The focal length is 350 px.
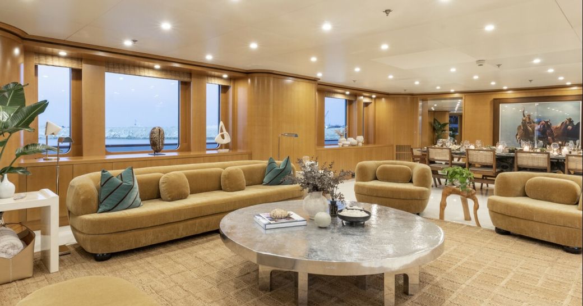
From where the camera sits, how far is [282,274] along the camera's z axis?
125 inches

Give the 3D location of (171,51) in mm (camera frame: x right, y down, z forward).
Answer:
(-1926, -1624, 5688)

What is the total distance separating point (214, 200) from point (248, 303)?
186 cm

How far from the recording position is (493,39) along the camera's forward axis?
478 centimetres

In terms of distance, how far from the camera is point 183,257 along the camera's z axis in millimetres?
3598

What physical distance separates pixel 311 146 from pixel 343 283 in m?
5.50

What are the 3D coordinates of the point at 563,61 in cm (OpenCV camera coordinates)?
(474, -159, 616)

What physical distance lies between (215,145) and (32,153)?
4.49 meters

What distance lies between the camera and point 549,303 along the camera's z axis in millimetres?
2684

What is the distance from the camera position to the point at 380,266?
7.76ft

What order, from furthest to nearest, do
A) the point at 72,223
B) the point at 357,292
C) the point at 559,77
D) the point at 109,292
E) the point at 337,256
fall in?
the point at 559,77, the point at 72,223, the point at 357,292, the point at 337,256, the point at 109,292

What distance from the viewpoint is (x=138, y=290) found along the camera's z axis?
6.56 ft

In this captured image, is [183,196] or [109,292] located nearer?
[109,292]

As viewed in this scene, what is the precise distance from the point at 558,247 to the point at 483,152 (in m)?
3.67

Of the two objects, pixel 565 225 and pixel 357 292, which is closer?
pixel 357 292

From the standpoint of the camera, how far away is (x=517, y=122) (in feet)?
33.5

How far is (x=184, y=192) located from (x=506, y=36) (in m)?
4.62

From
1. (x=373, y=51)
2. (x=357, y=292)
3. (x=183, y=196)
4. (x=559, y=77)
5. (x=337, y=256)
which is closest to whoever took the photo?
(x=337, y=256)

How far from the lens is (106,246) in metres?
3.49

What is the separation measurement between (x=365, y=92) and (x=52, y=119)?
817 cm

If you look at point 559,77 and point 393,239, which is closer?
point 393,239

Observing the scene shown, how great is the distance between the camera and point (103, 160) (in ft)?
17.3

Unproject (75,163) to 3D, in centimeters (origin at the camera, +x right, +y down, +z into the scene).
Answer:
(-309, 14, 507)
